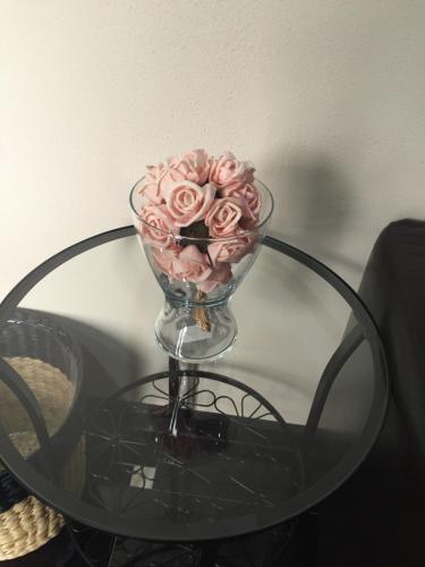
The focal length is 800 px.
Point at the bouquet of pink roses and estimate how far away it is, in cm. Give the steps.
Position in the image: (200, 217)
Edges: (197, 297), (205, 152)
Size in the image = sqrt((205 - 197)^2 + (297 - 152)^2) = 145 px
Actual size ≈ 15.6 cm
Depth = focal length * actual size / size in the image = 800 * 15.6 / 145 = 86.1 cm
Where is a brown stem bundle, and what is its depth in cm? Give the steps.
Position in the image: (201, 314)
Edges: (197, 290), (204, 330)
Size in the image = sqrt((204 - 197)^2 + (330 - 290)^2) = 41 px
Actual size ≈ 4.9 cm
Depth = focal length * actual size / size in the image = 800 * 4.9 / 41 = 95.6 cm
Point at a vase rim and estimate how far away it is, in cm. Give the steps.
Position in the image: (209, 238)
Edges: (137, 218), (269, 220)
Size in the image = sqrt((269 - 137)^2 + (220 - 218)^2) = 132 px
Actual size ≈ 14.0 cm
Depth = focal length * actual size / size in the image = 800 * 14.0 / 132 = 84.8 cm
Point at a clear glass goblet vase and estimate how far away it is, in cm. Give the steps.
Position in the image: (198, 278)
Edges: (192, 362), (201, 223)
Size in the image = sqrt((201 - 192)^2 + (362 - 223)^2) = 139 px
Actual size ≈ 16.1 cm
Depth = focal length * actual size / size in the image = 800 * 16.1 / 139 = 92.7 cm
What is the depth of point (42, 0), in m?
0.942
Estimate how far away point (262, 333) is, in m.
1.067
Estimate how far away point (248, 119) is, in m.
1.003
